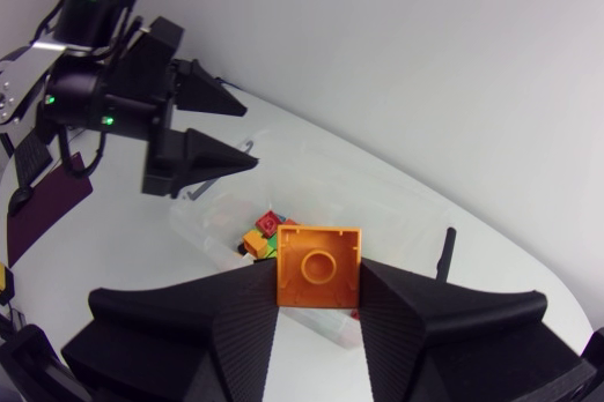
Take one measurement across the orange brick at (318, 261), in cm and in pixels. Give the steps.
True size ~ 3.4 cm
Edge pixels: (316, 307), (320, 226)
Apparent size = sqrt((320 - 316)**2 + (307 - 226)**2) = 81 px
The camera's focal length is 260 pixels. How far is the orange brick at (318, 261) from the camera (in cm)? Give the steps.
Depth = focal length * true size / apparent size = 260 * 3.4 / 81 = 10.9 cm
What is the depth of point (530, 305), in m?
0.04
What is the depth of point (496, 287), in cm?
40.5
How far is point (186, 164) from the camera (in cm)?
18.3
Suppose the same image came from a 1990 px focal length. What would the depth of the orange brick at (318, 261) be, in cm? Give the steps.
Depth = focal length * true size / apparent size = 1990 * 3.4 / 81 = 83.5 cm
